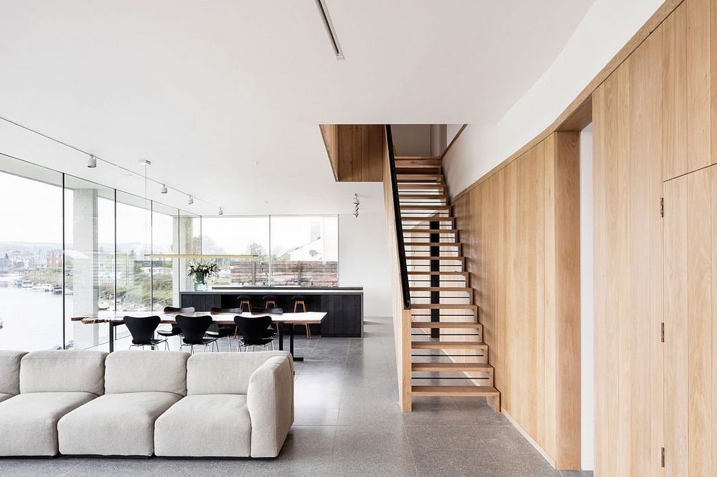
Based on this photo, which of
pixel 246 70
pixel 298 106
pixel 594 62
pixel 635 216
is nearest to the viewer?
pixel 635 216

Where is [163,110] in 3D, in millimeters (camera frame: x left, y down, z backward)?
(1819, -1189, -4358)

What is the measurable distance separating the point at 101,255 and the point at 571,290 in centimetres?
777

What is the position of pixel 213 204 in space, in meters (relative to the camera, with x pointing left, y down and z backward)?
(3.43, -0.80, -11.06)

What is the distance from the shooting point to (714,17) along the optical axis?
67.1 inches

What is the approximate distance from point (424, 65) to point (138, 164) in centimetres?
481

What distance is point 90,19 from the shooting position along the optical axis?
2.68 m

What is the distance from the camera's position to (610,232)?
2526 mm

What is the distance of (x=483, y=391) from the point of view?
4848 mm

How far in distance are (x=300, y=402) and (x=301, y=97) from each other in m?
3.08

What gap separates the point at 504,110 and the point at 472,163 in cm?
152

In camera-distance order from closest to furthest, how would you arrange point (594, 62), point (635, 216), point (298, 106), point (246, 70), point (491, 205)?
point (635, 216), point (594, 62), point (246, 70), point (298, 106), point (491, 205)

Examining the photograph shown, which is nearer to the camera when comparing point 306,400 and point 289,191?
point 306,400

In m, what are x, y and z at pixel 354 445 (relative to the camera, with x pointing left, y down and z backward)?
(0.04, 1.69, -3.80)

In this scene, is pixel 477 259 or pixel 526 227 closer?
pixel 526 227

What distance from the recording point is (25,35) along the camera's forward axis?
9.36 ft

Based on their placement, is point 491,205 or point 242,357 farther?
point 491,205

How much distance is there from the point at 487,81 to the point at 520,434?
9.83 feet

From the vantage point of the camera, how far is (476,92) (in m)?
3.91

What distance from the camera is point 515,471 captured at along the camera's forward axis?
339cm

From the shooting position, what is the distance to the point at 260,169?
23.1 ft

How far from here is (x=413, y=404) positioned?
494 cm

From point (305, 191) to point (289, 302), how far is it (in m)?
2.35
